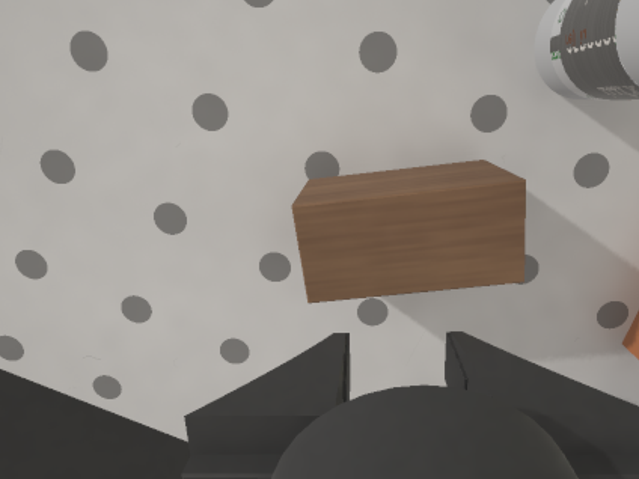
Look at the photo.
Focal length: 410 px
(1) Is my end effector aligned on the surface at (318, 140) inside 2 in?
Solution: no
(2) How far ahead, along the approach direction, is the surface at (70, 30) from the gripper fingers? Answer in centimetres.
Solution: 5.5 cm
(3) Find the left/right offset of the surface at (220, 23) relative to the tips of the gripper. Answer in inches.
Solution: left: 2.7 in
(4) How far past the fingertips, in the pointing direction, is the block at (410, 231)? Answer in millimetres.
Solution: 9 mm
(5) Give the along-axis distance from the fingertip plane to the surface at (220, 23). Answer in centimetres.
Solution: 5.5 cm
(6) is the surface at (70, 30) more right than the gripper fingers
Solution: no
